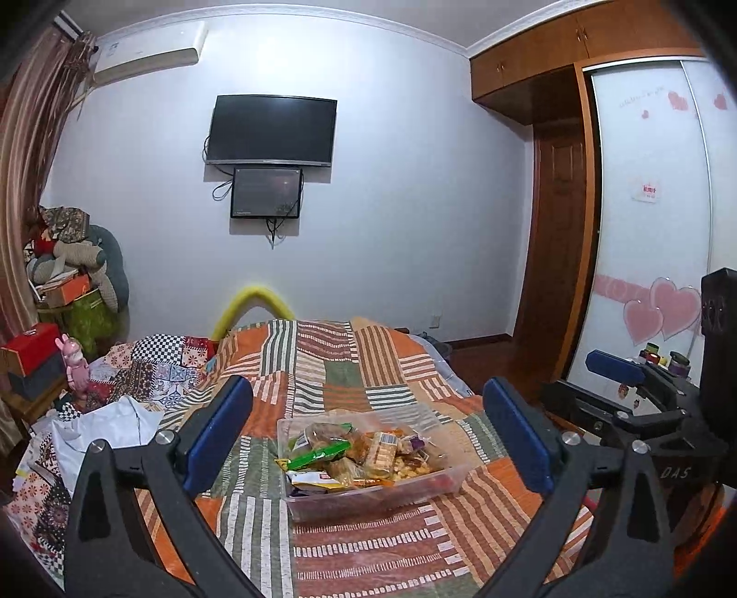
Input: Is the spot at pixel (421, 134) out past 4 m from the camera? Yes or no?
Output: No.
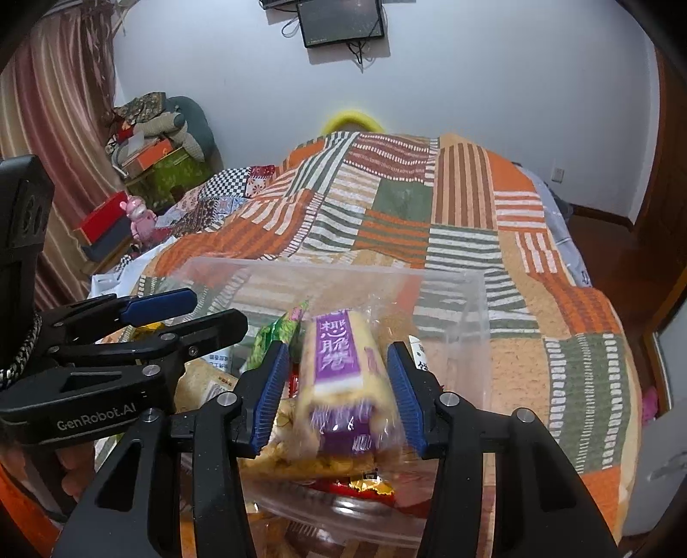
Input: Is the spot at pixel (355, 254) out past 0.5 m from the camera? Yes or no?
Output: No.
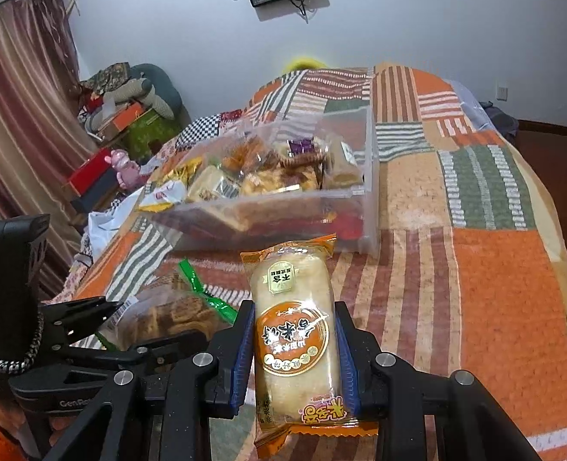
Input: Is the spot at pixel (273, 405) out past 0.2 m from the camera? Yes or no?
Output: No.
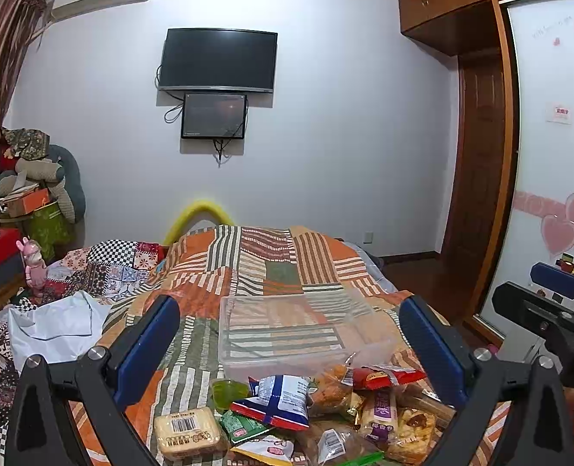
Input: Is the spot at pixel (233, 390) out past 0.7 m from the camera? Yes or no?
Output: No.
